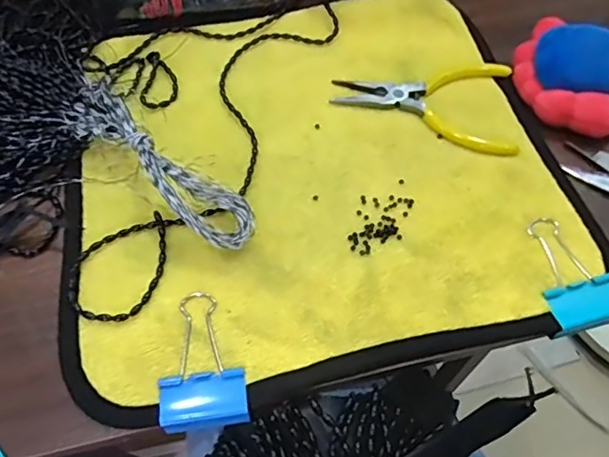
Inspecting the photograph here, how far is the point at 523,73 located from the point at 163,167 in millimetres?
241

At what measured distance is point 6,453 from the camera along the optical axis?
23.9cm

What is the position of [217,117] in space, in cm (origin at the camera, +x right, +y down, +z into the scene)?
(-5.5, -6.9, 33.9)

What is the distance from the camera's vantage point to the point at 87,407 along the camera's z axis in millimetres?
248

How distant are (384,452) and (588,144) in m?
0.226

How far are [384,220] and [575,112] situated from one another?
0.142 metres

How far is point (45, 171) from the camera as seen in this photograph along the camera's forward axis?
0.318 m

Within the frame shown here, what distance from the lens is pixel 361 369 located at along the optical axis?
26.5 centimetres

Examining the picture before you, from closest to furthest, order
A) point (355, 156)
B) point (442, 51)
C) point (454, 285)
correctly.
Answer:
point (454, 285), point (355, 156), point (442, 51)

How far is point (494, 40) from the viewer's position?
1.265 ft

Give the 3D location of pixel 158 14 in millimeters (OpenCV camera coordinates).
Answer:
(-103, -150, 379)

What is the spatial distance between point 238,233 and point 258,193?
36 millimetres

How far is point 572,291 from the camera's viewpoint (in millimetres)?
284

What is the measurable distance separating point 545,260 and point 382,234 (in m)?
0.089

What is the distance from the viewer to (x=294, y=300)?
0.908 feet

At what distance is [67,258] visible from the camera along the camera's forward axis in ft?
0.939

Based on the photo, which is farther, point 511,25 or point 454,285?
point 511,25

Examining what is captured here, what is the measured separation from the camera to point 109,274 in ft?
0.922

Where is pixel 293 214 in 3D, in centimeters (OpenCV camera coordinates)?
(-0.6, -0.8, 30.4)

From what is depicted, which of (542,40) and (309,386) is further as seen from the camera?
(542,40)

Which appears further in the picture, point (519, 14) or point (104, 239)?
point (519, 14)

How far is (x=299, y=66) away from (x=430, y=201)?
13.5 cm

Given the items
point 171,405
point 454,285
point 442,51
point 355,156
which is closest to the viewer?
point 171,405
